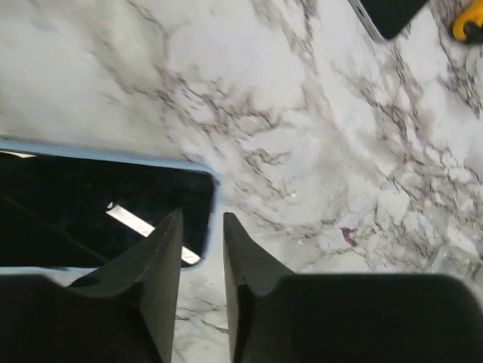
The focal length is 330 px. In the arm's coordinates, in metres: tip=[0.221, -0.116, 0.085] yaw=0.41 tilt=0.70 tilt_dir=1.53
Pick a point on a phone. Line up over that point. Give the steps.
Phone: at (55, 207)
Going straight down, the gripper lands at: (169, 181)
Offset right in the image ≈ -0.068 m
Offset up in the image ≈ -0.009 m
Image right, in the arm's axes = (cos(yaw), sin(yaw)) = (cos(0.41), sin(0.41)) = (0.917, 0.399)
Image up, in the arm's axes = (-sin(yaw), cos(yaw)) = (-0.399, 0.917)
Move = offset right × image right + offset up × image up = -0.068 × (0.917, 0.399) + (-0.009) × (-0.399, 0.917) = (-0.059, -0.035) m
Goal = tip + move = (0.221, -0.116) + (-0.059, -0.035) = (0.162, -0.151) m
Distance to move = √((-0.059)² + (-0.035)²) = 0.069 m
Lined up already (within 0.02 m)? 0.069 ≥ 0.02, so no
